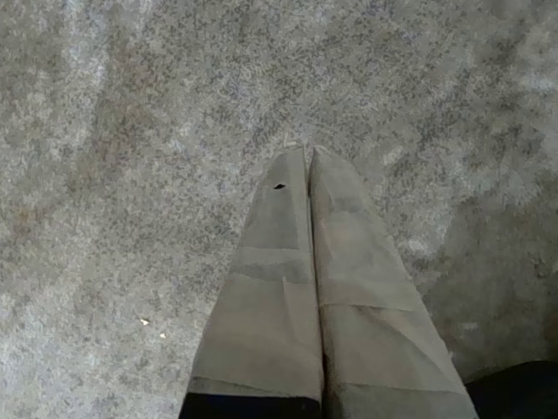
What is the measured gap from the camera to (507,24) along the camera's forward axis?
48.6 centimetres

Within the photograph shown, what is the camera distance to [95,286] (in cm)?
53.8

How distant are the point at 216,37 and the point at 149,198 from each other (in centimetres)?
16.2

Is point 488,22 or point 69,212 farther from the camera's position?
point 69,212

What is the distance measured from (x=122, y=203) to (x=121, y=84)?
113 mm

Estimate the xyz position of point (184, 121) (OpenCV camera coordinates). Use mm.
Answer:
(-89, -82, 503)

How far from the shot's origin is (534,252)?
53.4cm

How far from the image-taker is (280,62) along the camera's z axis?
0.491m

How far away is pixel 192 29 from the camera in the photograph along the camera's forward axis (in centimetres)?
48.5

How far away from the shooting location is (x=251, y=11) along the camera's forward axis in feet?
1.580

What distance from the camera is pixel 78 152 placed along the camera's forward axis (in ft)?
1.666

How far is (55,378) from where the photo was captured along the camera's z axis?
0.560m

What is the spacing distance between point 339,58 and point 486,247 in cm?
22.8

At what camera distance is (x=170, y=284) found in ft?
1.764

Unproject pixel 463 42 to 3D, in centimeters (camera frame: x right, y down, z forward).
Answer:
(16.4, -14.9, 49.0)

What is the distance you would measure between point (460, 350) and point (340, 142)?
24.1 cm

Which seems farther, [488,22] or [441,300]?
[441,300]

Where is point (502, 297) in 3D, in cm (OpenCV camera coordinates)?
(21.7, 8.5, 54.4)

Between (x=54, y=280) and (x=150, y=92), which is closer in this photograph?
(x=150, y=92)

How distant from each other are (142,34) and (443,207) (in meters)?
0.322

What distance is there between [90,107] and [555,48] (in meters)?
0.425
